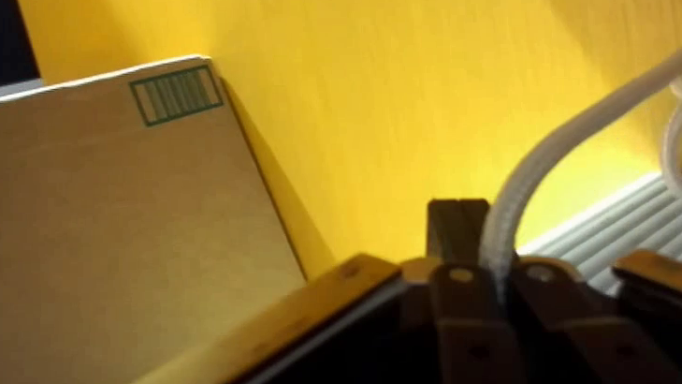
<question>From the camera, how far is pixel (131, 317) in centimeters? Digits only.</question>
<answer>52.1</answer>
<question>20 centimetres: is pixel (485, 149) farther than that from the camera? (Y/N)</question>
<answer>Y</answer>
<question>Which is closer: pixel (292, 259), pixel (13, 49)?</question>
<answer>pixel (292, 259)</answer>
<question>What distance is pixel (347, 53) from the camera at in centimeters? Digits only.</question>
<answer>49.0</answer>
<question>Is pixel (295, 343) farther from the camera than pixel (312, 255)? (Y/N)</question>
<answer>N</answer>
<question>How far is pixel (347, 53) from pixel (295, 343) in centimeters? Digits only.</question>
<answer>40.3</answer>
